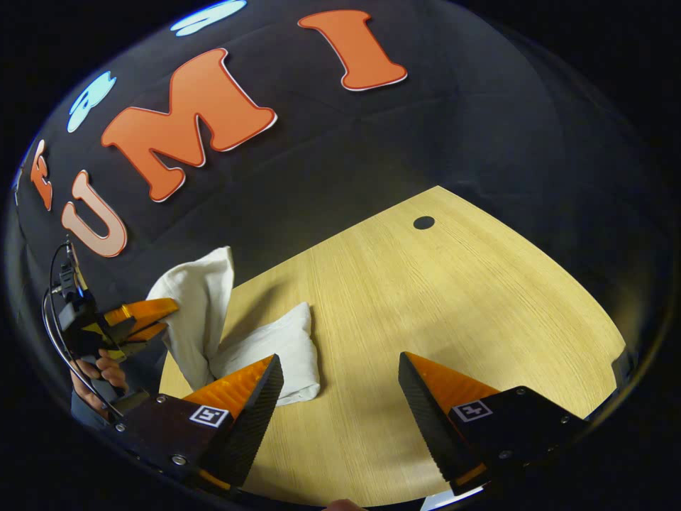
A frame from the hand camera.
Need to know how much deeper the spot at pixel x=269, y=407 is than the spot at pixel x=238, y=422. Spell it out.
four centimetres
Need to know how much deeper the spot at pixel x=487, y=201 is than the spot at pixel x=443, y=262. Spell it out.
twelve centimetres
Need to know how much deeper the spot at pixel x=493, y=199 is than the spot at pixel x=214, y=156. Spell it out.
ten centimetres
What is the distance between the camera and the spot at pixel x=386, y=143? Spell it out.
forty-seven centimetres
